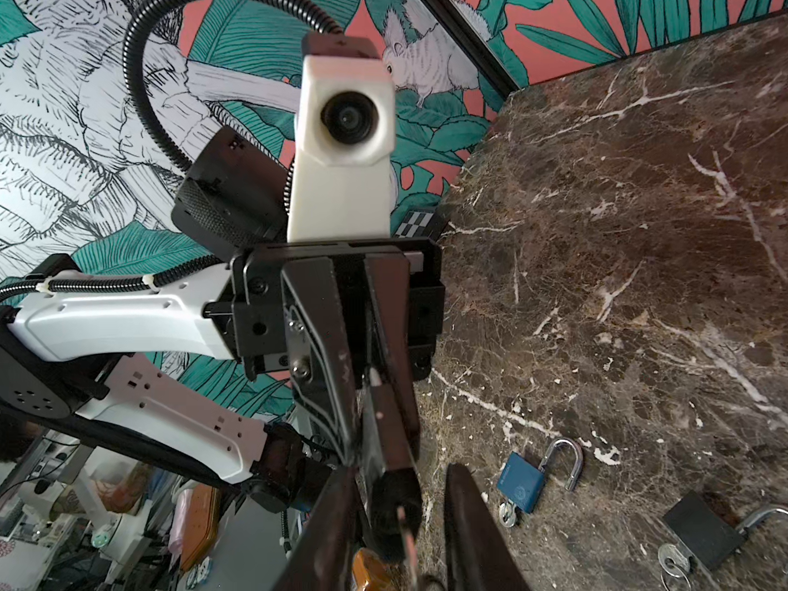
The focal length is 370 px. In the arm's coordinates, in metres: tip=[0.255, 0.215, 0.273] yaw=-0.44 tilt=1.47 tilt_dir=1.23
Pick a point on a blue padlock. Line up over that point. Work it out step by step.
Blue padlock: pixel (521, 481)
Going straight down, the gripper lands at: (391, 484)
Error right in the image ≈ -0.092 m (measured parallel to the ground, though from here the point appears right of the landing spot)
Error up in the image ≈ 0.125 m
Image right, in the arm's axes = (cos(yaw), sin(yaw)) = (cos(-0.44), sin(-0.44)) = (0.905, -0.426)
Image up, in the arm's axes = (-sin(yaw), cos(yaw)) = (0.426, 0.905)
Move = error right · image right + error up · image up = -0.092 · (0.905, -0.426) + 0.125 · (0.426, 0.905) = (-0.030, 0.152) m
Target = tip + move = (0.255, 0.215) + (-0.030, 0.152) = (0.225, 0.367) m
Length of the move = √((-0.030)² + 0.152²) = 0.155 m
Already lined up (within 0.02 m)? 0.155 ≥ 0.02, so no
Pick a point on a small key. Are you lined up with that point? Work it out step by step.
Small key: pixel (409, 542)
Going straight down, the gripper lands at: (391, 484)
Error right in the image ≈ -0.006 m (measured parallel to the ground, though from here the point appears right of the landing spot)
Error up in the image ≈ -0.007 m
Image right, in the arm's axes = (cos(yaw), sin(yaw)) = (cos(-0.44), sin(-0.44)) = (0.905, -0.426)
Image up, in the arm's axes = (-sin(yaw), cos(yaw)) = (0.426, 0.905)
Move = error right · image right + error up · image up = -0.006 · (0.905, -0.426) + (-0.007) · (0.426, 0.905) = (-0.008, -0.004) m
Target = tip + move = (0.255, 0.215) + (-0.008, -0.004) = (0.247, 0.211) m
Length of the move = √((-0.008)² + (-0.004)²) = 0.009 m
Lined up (within 0.02 m)? 0.009 < 0.02, so yes
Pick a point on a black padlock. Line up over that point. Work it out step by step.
Black padlock: pixel (703, 536)
Going straight down, the gripper lands at: (391, 484)
Error right in the image ≈ 0.019 m
Error up in the image ≈ 0.052 m (measured parallel to the ground, though from here the point appears below the landing spot)
Image right, in the arm's axes = (cos(yaw), sin(yaw)) = (cos(-0.44), sin(-0.44)) = (0.905, -0.426)
Image up, in the arm's axes = (-sin(yaw), cos(yaw)) = (0.426, 0.905)
Move = error right · image right + error up · image up = 0.019 · (0.905, -0.426) + 0.052 · (0.426, 0.905) = (0.039, 0.039) m
Target = tip + move = (0.255, 0.215) + (0.039, 0.039) = (0.294, 0.254) m
Length of the move = √(0.039² + 0.039²) = 0.055 m
Already lined up (within 0.02 m)? 0.055 ≥ 0.02, so no
